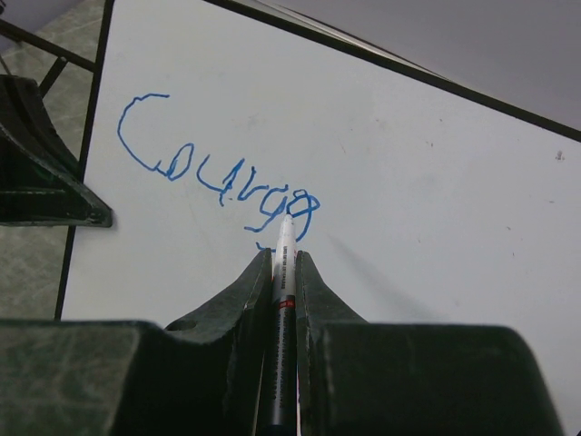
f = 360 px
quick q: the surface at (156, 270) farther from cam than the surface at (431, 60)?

no

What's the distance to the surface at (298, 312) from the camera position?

8.9 cm

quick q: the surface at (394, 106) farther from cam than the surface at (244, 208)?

no

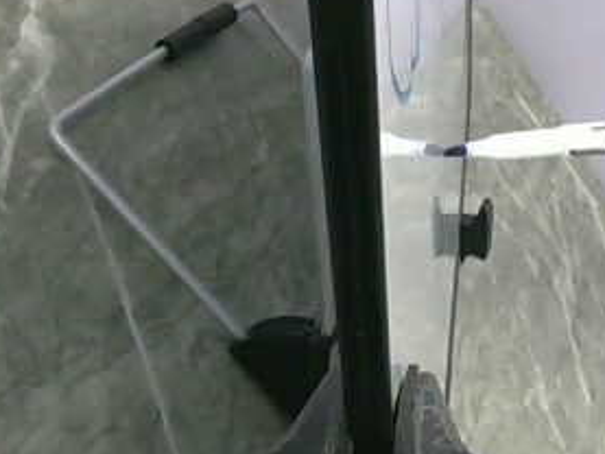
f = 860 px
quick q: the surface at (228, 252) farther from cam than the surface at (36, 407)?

yes

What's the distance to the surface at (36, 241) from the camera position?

30.1 cm

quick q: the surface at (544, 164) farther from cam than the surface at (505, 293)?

yes

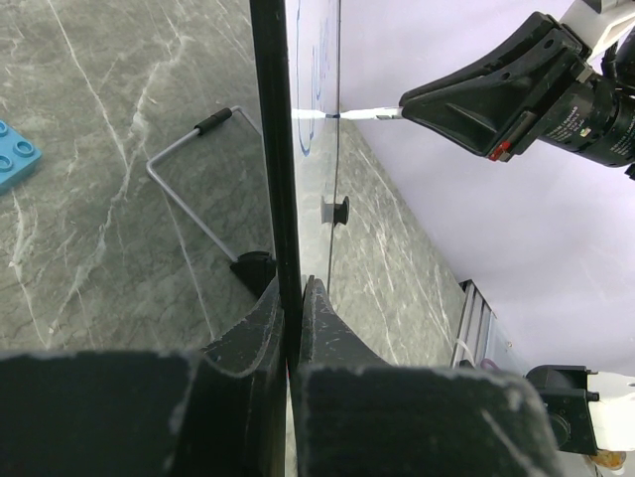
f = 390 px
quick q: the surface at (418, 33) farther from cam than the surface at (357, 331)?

yes

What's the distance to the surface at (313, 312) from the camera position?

10.8 cm

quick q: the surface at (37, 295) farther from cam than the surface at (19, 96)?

no

